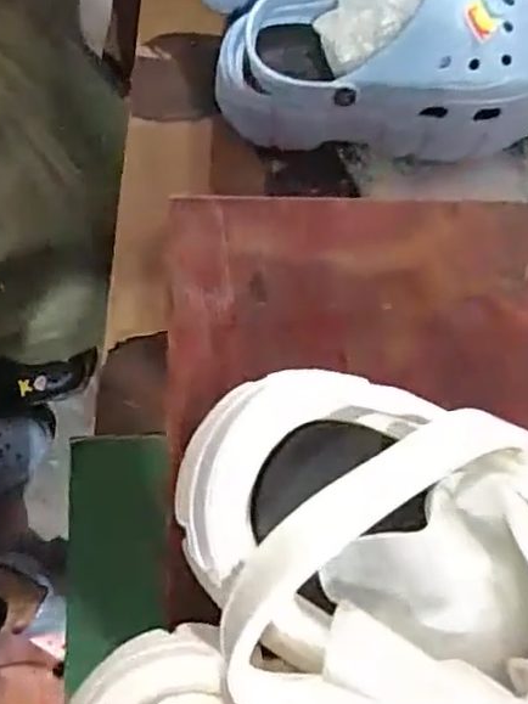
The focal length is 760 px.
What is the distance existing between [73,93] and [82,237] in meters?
0.193

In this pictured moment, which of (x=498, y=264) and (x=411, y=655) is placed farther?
(x=498, y=264)

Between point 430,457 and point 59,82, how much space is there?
2.849ft

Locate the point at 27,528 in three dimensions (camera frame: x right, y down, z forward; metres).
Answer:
(-0.368, 0.271, 1.176)

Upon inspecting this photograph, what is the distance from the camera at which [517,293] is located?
345 mm

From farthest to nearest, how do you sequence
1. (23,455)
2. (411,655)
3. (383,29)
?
(23,455) → (383,29) → (411,655)

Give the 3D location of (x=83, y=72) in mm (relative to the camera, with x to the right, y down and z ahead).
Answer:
(-239, -373, 964)

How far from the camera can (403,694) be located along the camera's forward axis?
0.777ft

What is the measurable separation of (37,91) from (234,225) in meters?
0.730

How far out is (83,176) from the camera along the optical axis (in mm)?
937

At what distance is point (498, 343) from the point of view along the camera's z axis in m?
0.342

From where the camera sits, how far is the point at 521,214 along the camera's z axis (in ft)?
1.138

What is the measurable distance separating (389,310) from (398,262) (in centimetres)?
2.2

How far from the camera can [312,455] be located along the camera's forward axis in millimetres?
273

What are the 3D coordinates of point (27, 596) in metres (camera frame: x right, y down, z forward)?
(-0.350, 0.358, 1.127)

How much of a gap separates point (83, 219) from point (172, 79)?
36.9 cm

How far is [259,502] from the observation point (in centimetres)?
26.6

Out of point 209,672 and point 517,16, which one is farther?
point 517,16

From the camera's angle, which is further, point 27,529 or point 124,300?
point 27,529

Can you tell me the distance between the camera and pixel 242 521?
26.4 centimetres

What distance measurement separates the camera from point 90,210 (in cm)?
94.7

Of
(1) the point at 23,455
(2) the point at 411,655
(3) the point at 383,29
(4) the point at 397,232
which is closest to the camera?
(2) the point at 411,655

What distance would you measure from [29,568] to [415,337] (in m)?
0.971
